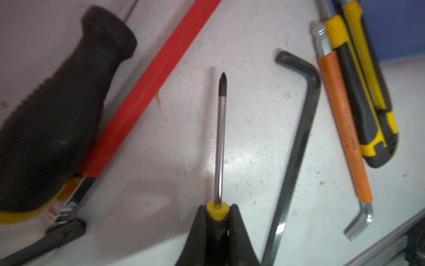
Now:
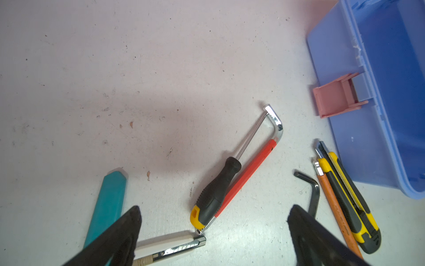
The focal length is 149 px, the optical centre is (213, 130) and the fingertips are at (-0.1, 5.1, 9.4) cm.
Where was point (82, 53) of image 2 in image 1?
out of view
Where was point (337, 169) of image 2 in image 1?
[355, 40]
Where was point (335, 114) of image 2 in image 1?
out of view
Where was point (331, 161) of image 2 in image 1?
[347, 23]
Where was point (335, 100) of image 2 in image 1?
out of view
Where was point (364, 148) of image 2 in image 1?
out of view
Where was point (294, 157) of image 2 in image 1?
[277, 22]
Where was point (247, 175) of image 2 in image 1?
[163, 65]
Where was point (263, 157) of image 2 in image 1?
[201, 18]
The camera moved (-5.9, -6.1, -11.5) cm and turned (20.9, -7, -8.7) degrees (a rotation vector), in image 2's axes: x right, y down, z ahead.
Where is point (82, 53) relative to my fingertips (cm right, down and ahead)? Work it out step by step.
Same point in image 1: out of view, so can't triangulate
Estimated depth ≈ 19.1 cm
Right of the camera ≈ -16.9 cm
Down from the camera ≈ -9.2 cm
From the fingertips = (right, down, depth) - fingertips = (-16.9, -9.2, 19.1) - (-0.1, 5.1, 9.4) = (-16.8, -14.3, 9.7) cm
Between the fingers? no
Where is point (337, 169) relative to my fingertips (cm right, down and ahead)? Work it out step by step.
Same point in image 1: (355, 40)
Lens distortion: small, but non-square pixels can throw off triangulation
Estimated depth ≈ 22.8 cm
Right of the camera ≈ 19.0 cm
Down from the camera ≈ 5.7 cm
From the fingertips = (right, down, depth) - fingertips = (19.0, 5.7, 22.8) - (-0.1, 5.1, 9.4) = (19.1, 0.6, 13.4) cm
Between the fingers? no
